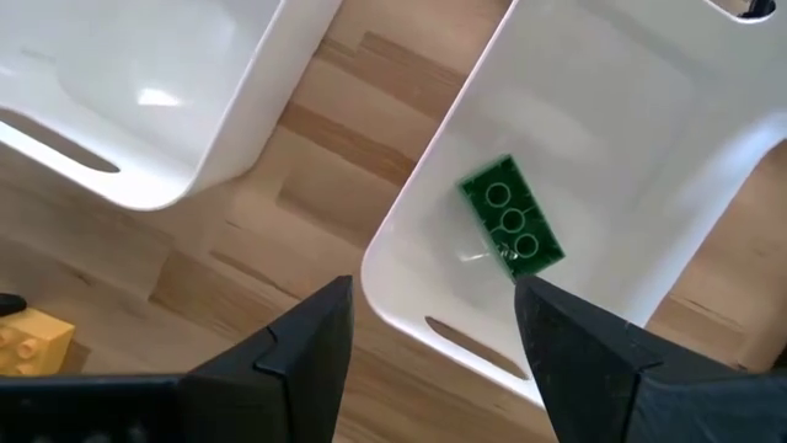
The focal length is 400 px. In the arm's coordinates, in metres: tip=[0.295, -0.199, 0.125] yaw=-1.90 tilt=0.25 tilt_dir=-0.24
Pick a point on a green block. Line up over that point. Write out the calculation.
Green block: pixel (496, 191)
Going straight down, the gripper lands at: (424, 227)
Gap right in the image: about 0.040 m
Gap up in the image: about 0.023 m
Image right, in the arm's axes = (cos(yaw), sin(yaw)) = (cos(-1.90), sin(-1.90)) = (-0.323, -0.946)
Image up, in the arm's axes = (-sin(yaw), cos(yaw)) = (0.946, -0.323)
Move = gap right * image right + gap up * image up = 0.040 * (-0.323, -0.946) + 0.023 * (0.946, -0.323) = (0.009, -0.045) m
Target = tip + move = (0.295, -0.199) + (0.009, -0.045) = (0.304, -0.244) m
Distance to move = sqrt(0.009^2 + (-0.045)^2) = 0.046 m
Lined up to begin with (within 0.02 m)? 0.046 >= 0.02, so no
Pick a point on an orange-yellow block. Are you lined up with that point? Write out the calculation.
Orange-yellow block: pixel (37, 334)
Going straight down, the gripper lands at: (424, 227)
Gap right in the image: about -0.223 m
Gap up in the image: about -0.059 m
Image right, in the arm's axes = (cos(yaw), sin(yaw)) = (cos(-1.90), sin(-1.90)) = (-0.323, -0.946)
Image up, in the arm's axes = (-sin(yaw), cos(yaw)) = (0.946, -0.323)
Move = gap right * image right + gap up * image up = -0.223 * (-0.323, -0.946) + (-0.059) * (0.946, -0.323) = (0.016, 0.230) m
Target = tip + move = (0.295, -0.199) + (0.016, 0.230) = (0.311, 0.031) m
Distance to move = sqrt(0.016^2 + 0.230^2) = 0.231 m
Lined up (within 0.02 m)? 0.231 >= 0.02, so no
